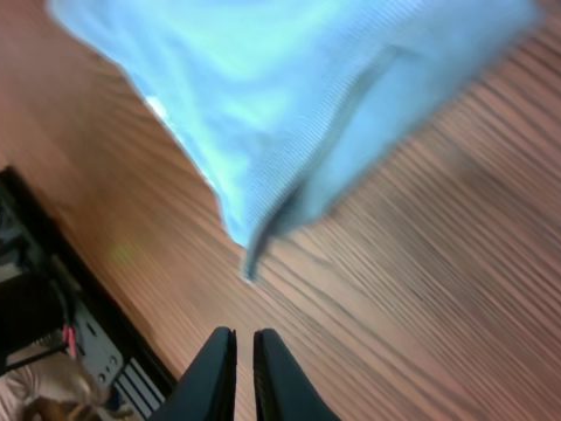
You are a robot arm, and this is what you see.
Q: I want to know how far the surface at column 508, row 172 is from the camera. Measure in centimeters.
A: 16.9 cm
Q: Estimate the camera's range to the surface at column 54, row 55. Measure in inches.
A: 11.8 in
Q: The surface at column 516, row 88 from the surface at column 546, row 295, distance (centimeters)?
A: 8.9 cm
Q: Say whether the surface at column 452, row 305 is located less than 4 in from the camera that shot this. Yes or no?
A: no
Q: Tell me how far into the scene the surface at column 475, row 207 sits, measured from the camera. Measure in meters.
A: 0.179 m
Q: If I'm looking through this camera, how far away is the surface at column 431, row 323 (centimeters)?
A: 20.4 cm
